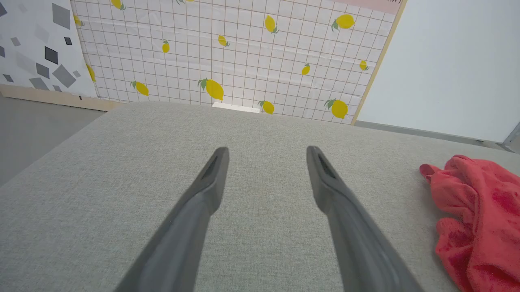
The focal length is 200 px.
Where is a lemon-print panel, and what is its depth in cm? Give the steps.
Location: (244, 52)
Endpoints: (85, 61), (378, 61)
Size in pixels = 378 - 85 = 293 px
Real size ≈ 128.6 cm
Depth = focal length * real size / size in pixels = 200 * 128.6 / 293 = 87.8 cm
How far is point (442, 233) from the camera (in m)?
0.213
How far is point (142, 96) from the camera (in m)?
0.969
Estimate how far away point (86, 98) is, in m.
0.993
